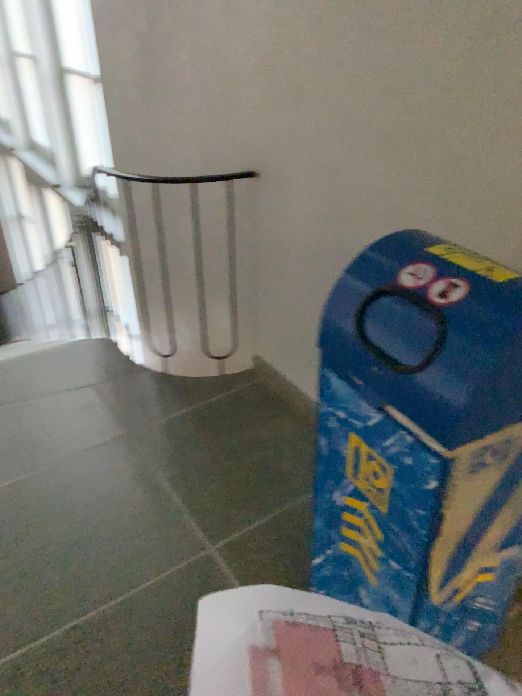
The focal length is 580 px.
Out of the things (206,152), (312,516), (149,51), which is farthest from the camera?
(149,51)

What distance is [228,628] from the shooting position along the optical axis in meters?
0.33

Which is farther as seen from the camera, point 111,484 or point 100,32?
point 100,32

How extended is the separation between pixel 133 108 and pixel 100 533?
2.13m

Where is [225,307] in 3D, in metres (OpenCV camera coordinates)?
(-0.17, -0.17, 2.90)

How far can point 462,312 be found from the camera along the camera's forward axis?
0.94 meters

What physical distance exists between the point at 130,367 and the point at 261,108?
131 centimetres

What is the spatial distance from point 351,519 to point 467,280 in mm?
603

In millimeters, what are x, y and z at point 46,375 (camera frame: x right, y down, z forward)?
(-993, 161, 2686)

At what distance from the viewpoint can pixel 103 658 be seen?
5.08 feet

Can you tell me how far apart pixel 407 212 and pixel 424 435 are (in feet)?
2.80

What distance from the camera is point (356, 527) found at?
4.24 ft

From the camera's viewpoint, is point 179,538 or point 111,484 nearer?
point 179,538

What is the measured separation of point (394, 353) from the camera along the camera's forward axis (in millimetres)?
1022

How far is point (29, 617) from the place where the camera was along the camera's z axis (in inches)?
65.2

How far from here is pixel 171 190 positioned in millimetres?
3053

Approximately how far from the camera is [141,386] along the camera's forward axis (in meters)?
2.61

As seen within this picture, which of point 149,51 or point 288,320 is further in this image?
point 149,51

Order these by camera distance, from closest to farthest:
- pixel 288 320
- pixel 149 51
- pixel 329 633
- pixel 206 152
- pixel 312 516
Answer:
pixel 329 633 → pixel 312 516 → pixel 288 320 → pixel 206 152 → pixel 149 51

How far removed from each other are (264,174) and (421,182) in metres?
0.82

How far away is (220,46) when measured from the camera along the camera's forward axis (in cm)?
211

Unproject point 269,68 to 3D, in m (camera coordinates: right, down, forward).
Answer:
(0.03, -0.94, 1.99)

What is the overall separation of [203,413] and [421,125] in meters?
1.43
